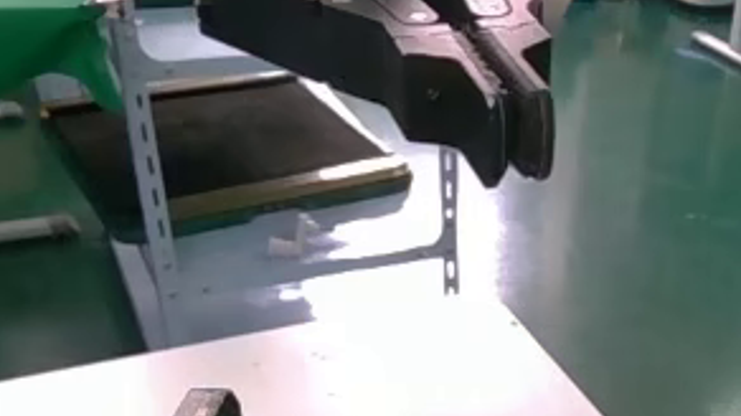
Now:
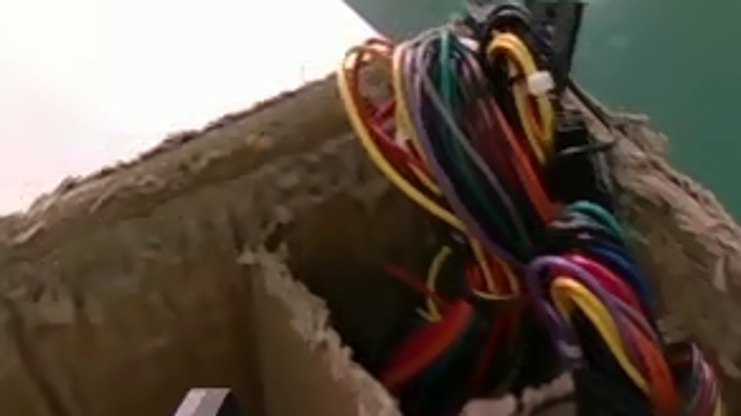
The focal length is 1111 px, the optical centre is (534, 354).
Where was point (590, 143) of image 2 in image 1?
out of view
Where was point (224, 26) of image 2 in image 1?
out of view
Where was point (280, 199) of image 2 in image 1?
out of view
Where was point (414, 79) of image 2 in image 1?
out of view
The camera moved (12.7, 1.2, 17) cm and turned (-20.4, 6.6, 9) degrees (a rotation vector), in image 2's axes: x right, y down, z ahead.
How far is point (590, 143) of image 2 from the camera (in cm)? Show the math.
Match in image 1: out of view, so can't triangulate
Estimated depth ≈ 25.4 cm
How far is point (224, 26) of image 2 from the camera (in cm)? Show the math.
Match in image 1: out of view, so can't triangulate
Estimated depth ≈ 66.0 cm
